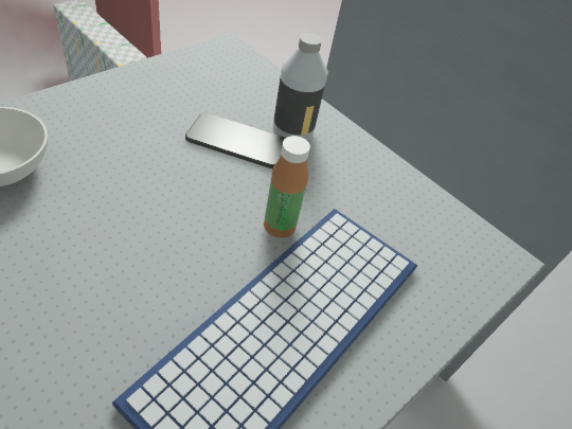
Operator: Taking depth into account, what's the distance between the keyboard located at <263, 352> and the phone located at <235, 140>?
Robot: 0.343 metres.
Operator: Given 1 metre, is the bottle located at <301, 90> nearer the camera than that?
Robot: Yes.
Operator: How far into the scene is the keyboard located at <263, 352>, counting from the camera?
Robot: 0.496 metres.
Operator: how much deeper in the frame is the surface at <293, 38> than the phone located at <235, 140>
Robot: 1.935 metres.
Operator: Work out whether the surface at <561, 161> or the surface at <304, 345> is the more distant one.
Robot: The surface at <561, 161>.
Operator: depth from camera for the surface at <458, 350>
Robot: 0.551 metres.
Operator: Checking: how far is the surface at <561, 161> from the surface at <199, 300>?
Robot: 0.734 metres.
